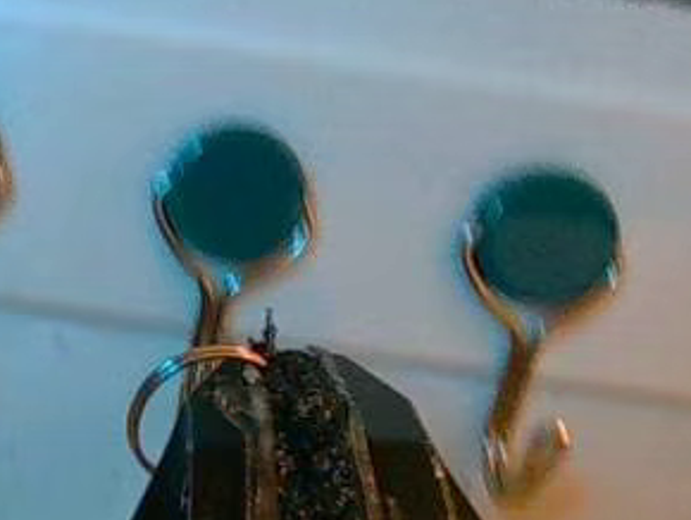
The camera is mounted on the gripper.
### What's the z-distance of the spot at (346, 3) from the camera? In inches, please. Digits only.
5.1

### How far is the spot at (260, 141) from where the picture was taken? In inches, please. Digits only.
4.9

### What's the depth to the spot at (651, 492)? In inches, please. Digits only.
5.4

